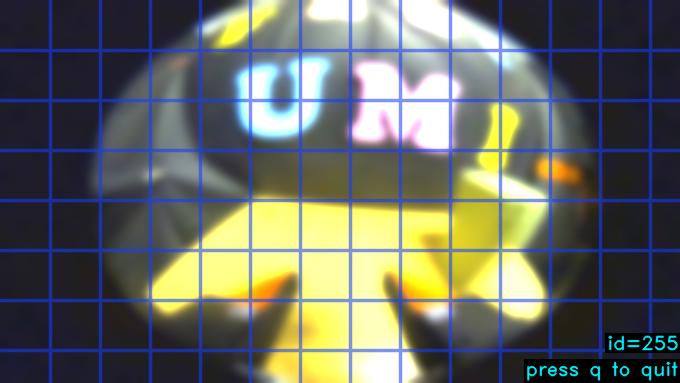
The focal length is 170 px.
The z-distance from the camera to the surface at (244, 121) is 50 centimetres.
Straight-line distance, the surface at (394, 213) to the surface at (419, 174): 23 centimetres.
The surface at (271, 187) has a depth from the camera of 68 centimetres.
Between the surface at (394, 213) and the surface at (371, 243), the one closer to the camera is the surface at (371, 243).
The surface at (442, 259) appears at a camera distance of 37 centimetres.
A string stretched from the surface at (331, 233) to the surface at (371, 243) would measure 14 centimetres.
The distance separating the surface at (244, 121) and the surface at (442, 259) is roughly 82 centimetres.
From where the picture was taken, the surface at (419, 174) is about 56 centimetres away.
